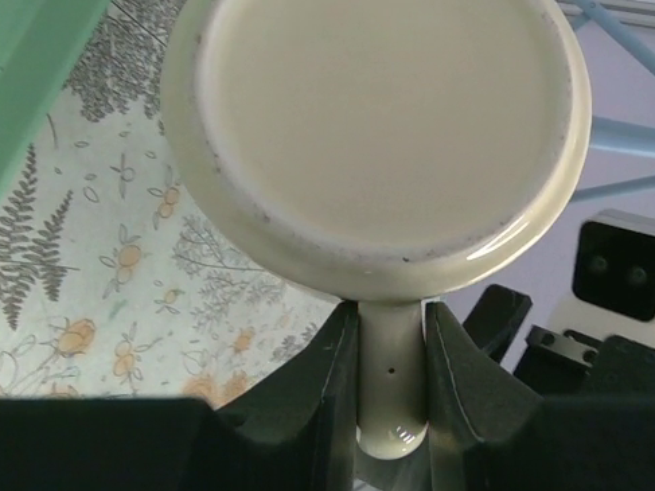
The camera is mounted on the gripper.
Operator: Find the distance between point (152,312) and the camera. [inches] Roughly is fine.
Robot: About 13in
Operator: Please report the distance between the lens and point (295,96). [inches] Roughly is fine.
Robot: About 4in
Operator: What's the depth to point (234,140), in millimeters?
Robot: About 110mm
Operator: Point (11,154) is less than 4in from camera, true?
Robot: No
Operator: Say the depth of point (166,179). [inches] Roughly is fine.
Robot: About 12in
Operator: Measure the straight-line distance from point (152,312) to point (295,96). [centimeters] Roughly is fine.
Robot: About 24cm
